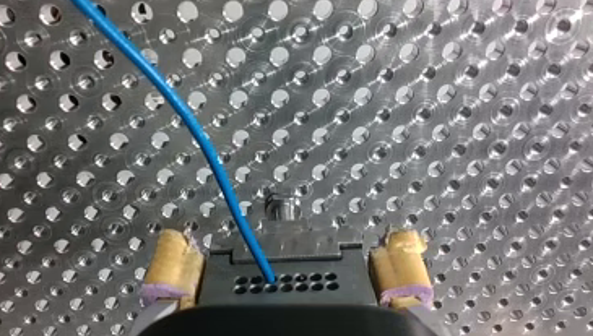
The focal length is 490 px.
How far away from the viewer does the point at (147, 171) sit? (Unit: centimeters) 24.7
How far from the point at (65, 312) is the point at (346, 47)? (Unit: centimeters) 21.7
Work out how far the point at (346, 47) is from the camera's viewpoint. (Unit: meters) 0.227
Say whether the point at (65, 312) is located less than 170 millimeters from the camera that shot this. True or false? false
